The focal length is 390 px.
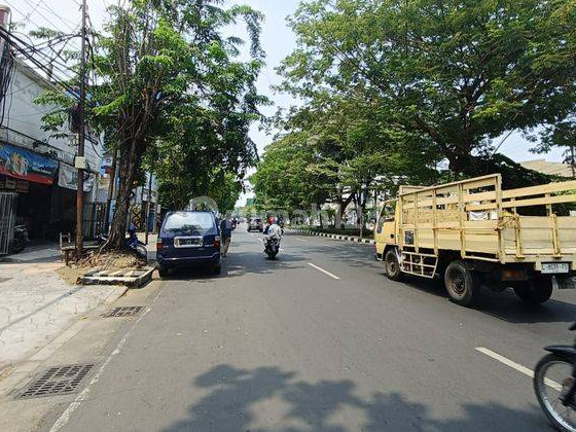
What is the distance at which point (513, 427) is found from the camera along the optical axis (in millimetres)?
3062

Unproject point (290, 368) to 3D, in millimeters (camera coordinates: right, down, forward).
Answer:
(27, 1629, 4133)

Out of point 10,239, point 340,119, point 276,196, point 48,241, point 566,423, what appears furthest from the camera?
point 276,196

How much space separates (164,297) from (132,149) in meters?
6.21

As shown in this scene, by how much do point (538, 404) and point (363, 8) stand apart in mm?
13068

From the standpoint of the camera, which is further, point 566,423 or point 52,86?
point 52,86

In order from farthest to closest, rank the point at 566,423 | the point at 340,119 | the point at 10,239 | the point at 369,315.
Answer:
the point at 340,119, the point at 10,239, the point at 369,315, the point at 566,423

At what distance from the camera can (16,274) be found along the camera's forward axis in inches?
396

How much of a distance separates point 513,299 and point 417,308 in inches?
94.7

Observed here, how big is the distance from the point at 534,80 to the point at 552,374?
10.7m

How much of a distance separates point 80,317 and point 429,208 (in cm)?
704

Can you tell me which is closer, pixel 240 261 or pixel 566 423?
pixel 566 423

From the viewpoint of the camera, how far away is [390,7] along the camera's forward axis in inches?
477

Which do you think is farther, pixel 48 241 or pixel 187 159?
pixel 48 241

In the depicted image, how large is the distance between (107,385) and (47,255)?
40.1ft

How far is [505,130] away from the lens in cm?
1387

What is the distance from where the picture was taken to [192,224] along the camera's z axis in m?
10.8

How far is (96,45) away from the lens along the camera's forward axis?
38.8 ft

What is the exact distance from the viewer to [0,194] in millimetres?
12441

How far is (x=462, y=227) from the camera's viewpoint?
7.00m

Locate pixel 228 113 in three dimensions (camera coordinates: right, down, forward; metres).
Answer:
(-1.88, -3.25, 12.30)

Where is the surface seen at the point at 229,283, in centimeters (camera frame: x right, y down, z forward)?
(-145, 168, 964)

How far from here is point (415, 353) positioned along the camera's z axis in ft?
15.1
